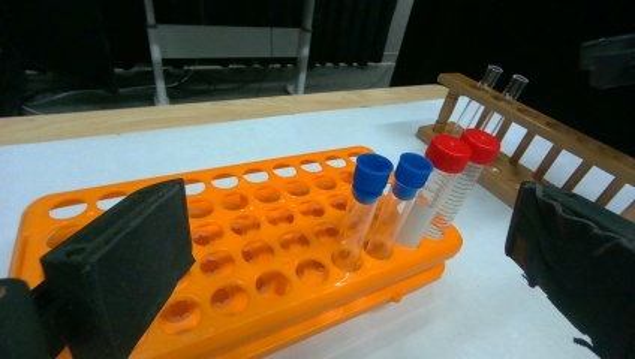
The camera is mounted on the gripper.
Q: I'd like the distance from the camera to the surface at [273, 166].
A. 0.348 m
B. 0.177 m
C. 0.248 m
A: C
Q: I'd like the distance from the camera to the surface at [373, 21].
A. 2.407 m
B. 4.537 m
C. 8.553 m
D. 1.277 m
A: A
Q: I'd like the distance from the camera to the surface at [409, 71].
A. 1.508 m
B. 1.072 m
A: A
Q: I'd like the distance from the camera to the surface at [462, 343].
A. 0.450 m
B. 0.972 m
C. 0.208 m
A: C
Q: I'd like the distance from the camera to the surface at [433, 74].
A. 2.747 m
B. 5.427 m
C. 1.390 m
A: C
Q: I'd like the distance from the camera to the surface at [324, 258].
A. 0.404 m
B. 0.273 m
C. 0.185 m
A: C
